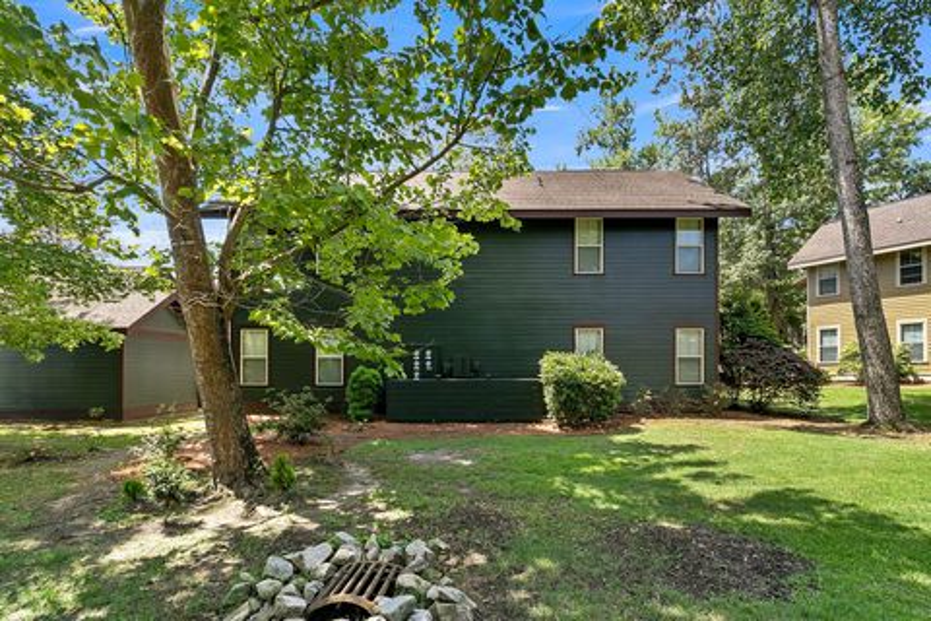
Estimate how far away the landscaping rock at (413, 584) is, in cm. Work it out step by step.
Endpoints: (396, 580), (431, 585)
Actual span ≈ 23.0 cm
Span in the image = √((431 − 396)² + (585 − 580)²) = 35 px
Focal length ≈ 500 px
Depth = focal length × actual span ÷ span in the image = 500 × 23.0 ÷ 35 = 328.6 cm
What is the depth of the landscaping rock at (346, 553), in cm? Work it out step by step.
Endpoints: (329, 561), (362, 553)
Actual span ≈ 24.4 cm
Span in the image = √((362 − 329)² + (561 − 553)²) = 34 px
Depth = focal length × actual span ÷ span in the image = 500 × 24.4 ÷ 34 = 358.8 cm
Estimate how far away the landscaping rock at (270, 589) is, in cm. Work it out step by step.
Endpoints: (255, 586), (283, 586)
Actual span ≈ 18.0 cm
Span in the image = 283 − 255 = 28 px
Depth = focal length × actual span ÷ span in the image = 500 × 18.0 ÷ 28 = 321.4 cm
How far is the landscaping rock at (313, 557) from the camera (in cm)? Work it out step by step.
Endpoints: (300, 568), (330, 543)
Actual span ≈ 28.2 cm
Span in the image = √((330 − 300)² + (568 − 543)²) = 39 px
Depth = focal length × actual span ÷ span in the image = 500 × 28.2 ÷ 39 = 361.5 cm
